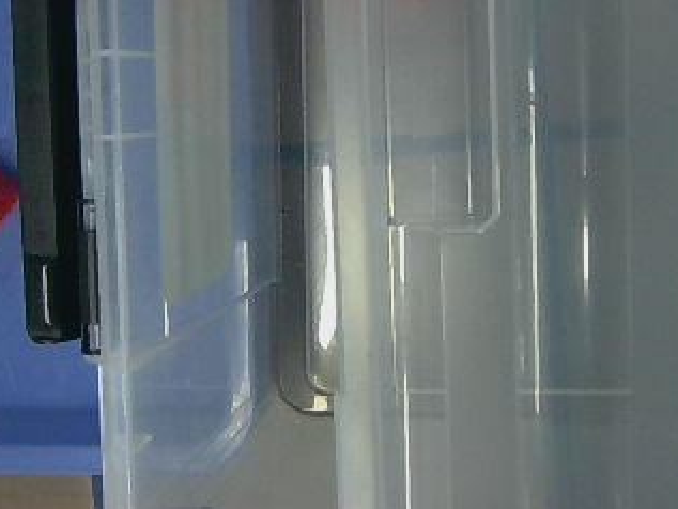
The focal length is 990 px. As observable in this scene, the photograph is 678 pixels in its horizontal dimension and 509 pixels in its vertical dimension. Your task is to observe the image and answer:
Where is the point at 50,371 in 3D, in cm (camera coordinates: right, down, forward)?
(-14.6, 5.8, 52.8)

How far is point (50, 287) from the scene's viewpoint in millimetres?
362

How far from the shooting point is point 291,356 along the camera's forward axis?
508 millimetres

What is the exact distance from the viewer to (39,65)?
0.349 meters

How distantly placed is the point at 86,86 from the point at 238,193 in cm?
12.1

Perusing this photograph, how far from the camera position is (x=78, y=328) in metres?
0.363

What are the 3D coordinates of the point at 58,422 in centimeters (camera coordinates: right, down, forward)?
(-13.9, 8.3, 52.3)

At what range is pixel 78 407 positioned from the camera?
52.9cm

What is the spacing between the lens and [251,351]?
478 millimetres

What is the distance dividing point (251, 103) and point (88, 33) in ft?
0.440

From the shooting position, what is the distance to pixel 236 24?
0.432 m

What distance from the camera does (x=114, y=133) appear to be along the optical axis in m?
0.331

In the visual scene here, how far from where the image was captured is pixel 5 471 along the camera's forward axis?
0.517m

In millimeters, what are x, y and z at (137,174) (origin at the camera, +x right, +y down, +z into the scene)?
(-68, -27, 343)
